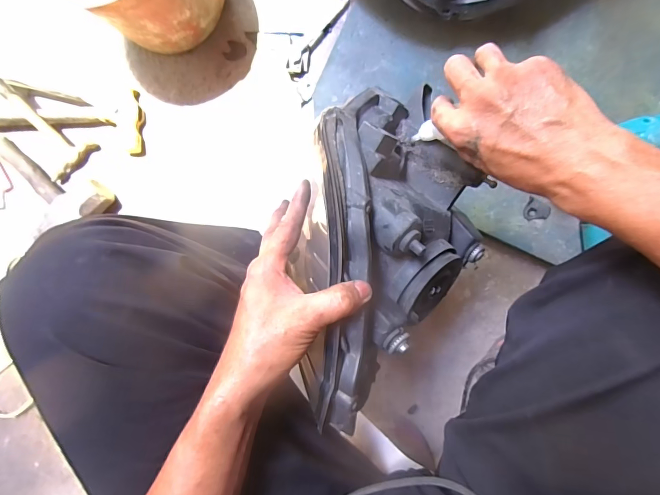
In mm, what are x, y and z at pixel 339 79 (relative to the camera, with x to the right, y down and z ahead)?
(15, -276, 600)

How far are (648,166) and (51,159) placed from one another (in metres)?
0.883

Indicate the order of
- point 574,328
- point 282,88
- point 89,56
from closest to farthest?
point 574,328 < point 282,88 < point 89,56

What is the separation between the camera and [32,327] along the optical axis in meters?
0.235

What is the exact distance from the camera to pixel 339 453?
0.359m

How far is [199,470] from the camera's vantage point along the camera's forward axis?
243mm

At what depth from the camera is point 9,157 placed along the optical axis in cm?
70.4

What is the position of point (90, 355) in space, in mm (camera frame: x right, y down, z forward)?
(-153, 69, 232)

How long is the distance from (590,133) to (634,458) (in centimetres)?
22.8

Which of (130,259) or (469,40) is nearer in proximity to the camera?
(130,259)

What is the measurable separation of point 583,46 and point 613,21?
56 mm

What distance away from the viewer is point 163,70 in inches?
26.70

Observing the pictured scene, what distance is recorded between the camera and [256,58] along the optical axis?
2.178ft

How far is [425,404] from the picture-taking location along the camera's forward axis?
2.118 ft

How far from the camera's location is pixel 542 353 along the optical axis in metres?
0.307

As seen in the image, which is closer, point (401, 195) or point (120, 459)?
point (120, 459)

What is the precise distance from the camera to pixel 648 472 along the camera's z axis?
0.830 ft

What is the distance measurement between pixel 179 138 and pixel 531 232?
0.643 meters

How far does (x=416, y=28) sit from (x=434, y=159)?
0.344 meters

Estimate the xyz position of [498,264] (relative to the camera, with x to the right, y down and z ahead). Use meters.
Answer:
(0.289, 0.030, 0.625)

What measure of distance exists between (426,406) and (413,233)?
46.0cm

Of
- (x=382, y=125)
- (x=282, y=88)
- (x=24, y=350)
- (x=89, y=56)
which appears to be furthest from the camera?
(x=89, y=56)
